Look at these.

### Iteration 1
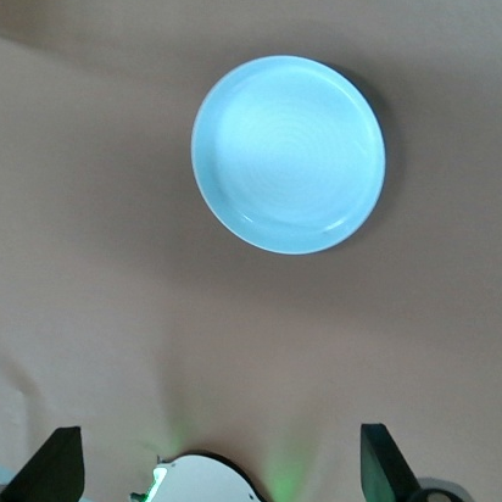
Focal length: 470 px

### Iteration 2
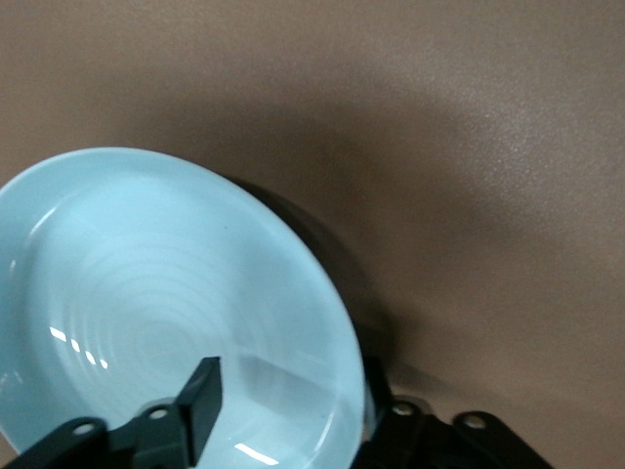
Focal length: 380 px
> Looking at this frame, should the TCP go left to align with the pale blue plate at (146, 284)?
yes
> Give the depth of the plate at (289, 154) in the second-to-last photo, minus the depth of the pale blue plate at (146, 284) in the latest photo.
28.4 cm
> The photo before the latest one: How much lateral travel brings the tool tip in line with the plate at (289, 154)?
4.8 cm right
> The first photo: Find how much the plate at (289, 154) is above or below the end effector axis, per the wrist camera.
12.7 cm up
